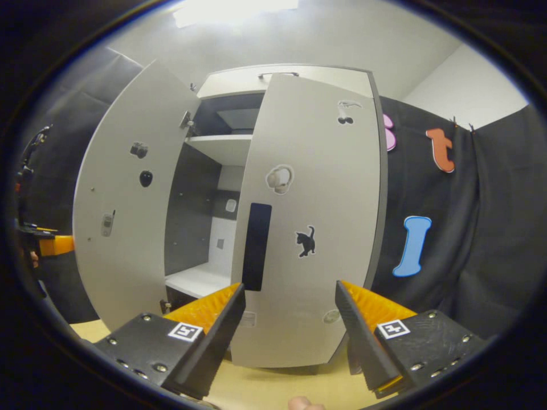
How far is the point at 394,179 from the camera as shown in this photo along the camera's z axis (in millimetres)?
638

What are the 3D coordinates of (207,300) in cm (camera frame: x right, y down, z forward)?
(-5.1, 8.0, 11.2)

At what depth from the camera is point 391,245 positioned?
24.99 inches

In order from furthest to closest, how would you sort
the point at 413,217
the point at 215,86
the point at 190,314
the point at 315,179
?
the point at 413,217
the point at 215,86
the point at 315,179
the point at 190,314

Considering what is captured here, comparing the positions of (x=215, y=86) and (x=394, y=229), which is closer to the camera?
(x=215, y=86)

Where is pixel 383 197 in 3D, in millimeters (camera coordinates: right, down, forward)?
(219, -17, 316)

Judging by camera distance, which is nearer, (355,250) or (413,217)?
(355,250)

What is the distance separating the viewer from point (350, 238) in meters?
0.31

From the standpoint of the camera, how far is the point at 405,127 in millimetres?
625

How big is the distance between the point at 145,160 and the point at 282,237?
32.1 centimetres

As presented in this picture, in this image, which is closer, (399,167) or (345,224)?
(345,224)

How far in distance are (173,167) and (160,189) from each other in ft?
0.24

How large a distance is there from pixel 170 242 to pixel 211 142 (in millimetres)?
327

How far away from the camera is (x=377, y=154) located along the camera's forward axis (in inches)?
12.46

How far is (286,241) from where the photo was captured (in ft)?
0.96

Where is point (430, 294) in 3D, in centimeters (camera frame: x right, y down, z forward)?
(78.6, 51.9, 55.3)

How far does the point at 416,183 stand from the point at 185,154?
2.899ft

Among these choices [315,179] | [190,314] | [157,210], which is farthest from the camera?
[157,210]

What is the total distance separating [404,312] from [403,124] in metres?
0.93

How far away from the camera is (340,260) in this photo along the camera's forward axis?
0.998 feet

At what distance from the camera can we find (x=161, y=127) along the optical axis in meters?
0.31

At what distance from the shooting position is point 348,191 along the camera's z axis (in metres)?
0.31

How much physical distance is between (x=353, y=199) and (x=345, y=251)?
0.11m
